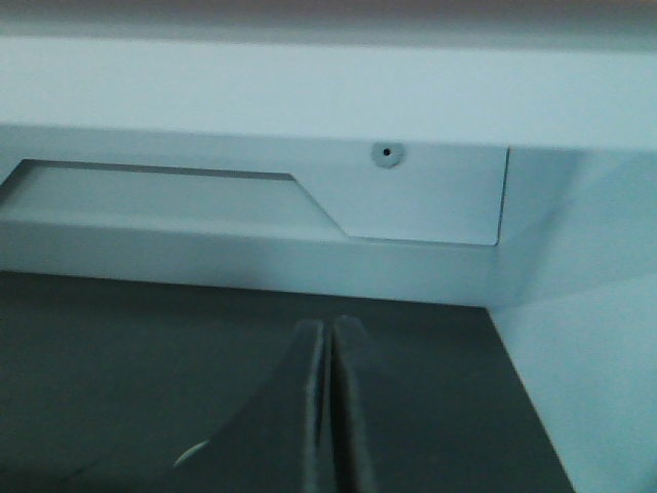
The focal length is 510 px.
Which object lies further away from the lens, pixel (595, 206) or pixel (427, 232)? Use a full sentence.
Answer: Checking pixel (595, 206) against pixel (427, 232), the farther from the camera turns out to be pixel (427, 232).
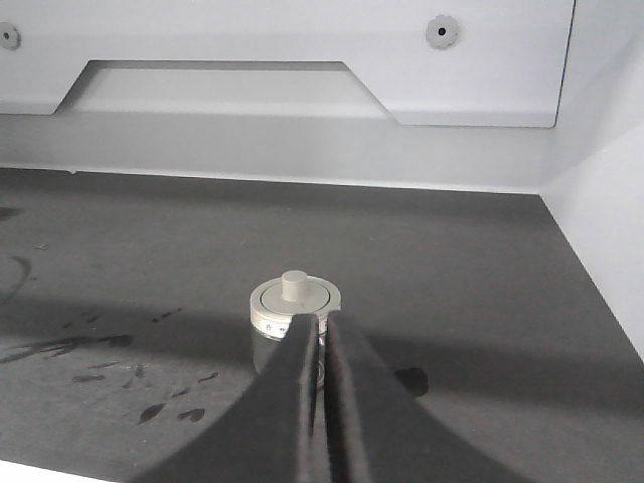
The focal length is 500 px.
Which object lies further away from the lens, pixel (236, 457) or pixel (180, 141)? Use a full sentence.
Answer: Checking pixel (236, 457) against pixel (180, 141), the farther from the camera turns out to be pixel (180, 141).
